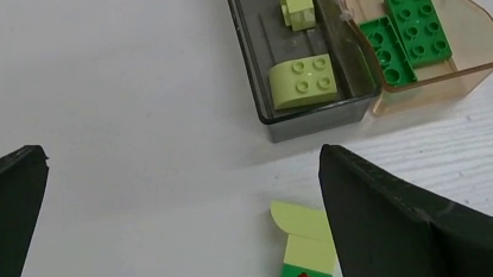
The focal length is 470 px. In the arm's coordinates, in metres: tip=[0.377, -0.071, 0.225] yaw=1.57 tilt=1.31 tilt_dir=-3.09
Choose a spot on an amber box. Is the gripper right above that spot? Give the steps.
Amber box: pixel (461, 14)
Going straight down, the gripper lands at: (246, 241)
Offset right in the picture ≈ 0.165 m
Offset up in the picture ≈ 0.144 m
Picture right, in the arm's axes = (cos(yaw), sin(yaw)) = (cos(1.57), sin(1.57)) = (0.001, 1.000)
Picture up, in the arm's axes = (-sin(yaw), cos(yaw)) = (-1.000, 0.001)
Move = offset right · picture right + offset up · picture up = 0.165 · (0.001, 1.000) + 0.144 · (-1.000, 0.001) = (-0.144, 0.165) m
New position = tip + move = (0.377, -0.071) + (-0.144, 0.165) = (0.233, 0.094) m
Distance to move = √((-0.144)² + 0.165²) = 0.219 m
Lined up (within 0.02 m)? 0.219 ≥ 0.02, so no
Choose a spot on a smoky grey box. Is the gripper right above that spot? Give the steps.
Smoky grey box: pixel (256, 26)
Going straight down, the gripper lands at: (246, 241)
Offset right in the picture ≈ 0.017 m
Offset up in the picture ≈ 0.175 m
Picture right, in the arm's axes = (cos(yaw), sin(yaw)) = (cos(1.57), sin(1.57)) = (0.001, 1.000)
Picture up, in the arm's axes = (-sin(yaw), cos(yaw)) = (-1.000, 0.001)
Move = offset right · picture right + offset up · picture up = 0.017 · (0.001, 1.000) + 0.175 · (-1.000, 0.001) = (-0.175, 0.017) m
New position = tip + move = (0.377, -0.071) + (-0.175, 0.017) = (0.202, -0.054) m
Distance to move = √((-0.175)² + 0.017²) = 0.176 m
Lined up (within 0.02 m)? 0.176 ≥ 0.02, so no
